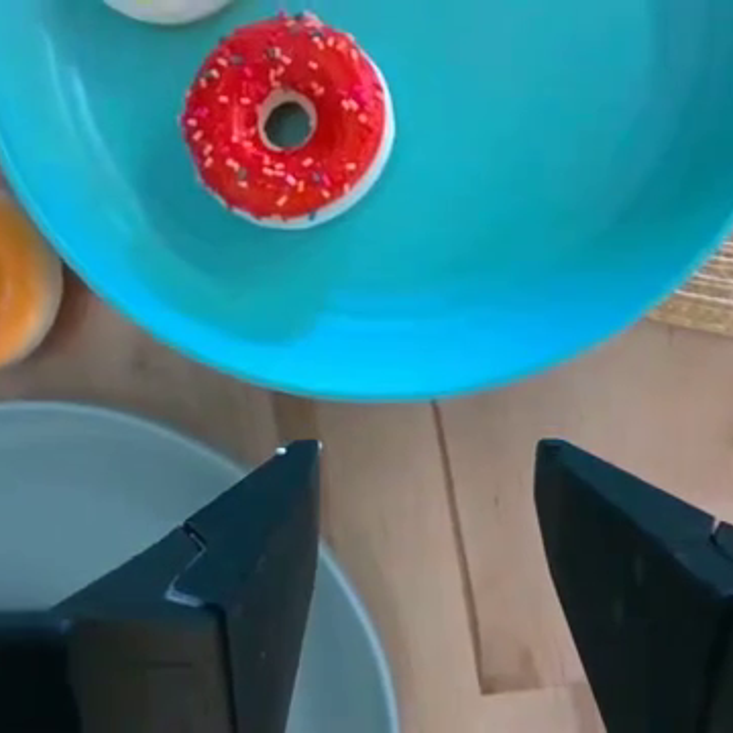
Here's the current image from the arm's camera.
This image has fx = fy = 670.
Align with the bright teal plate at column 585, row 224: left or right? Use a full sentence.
Aligning the TCP with the bright teal plate at column 585, row 224 requires a shift to the right.
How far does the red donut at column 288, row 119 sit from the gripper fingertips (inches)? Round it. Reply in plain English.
Distance from the fingertips to the red donut at column 288, row 119: 4 inches.
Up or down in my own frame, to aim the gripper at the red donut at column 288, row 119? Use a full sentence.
In the end effector's frame, the vertical direction toward the red donut at column 288, row 119 is up.
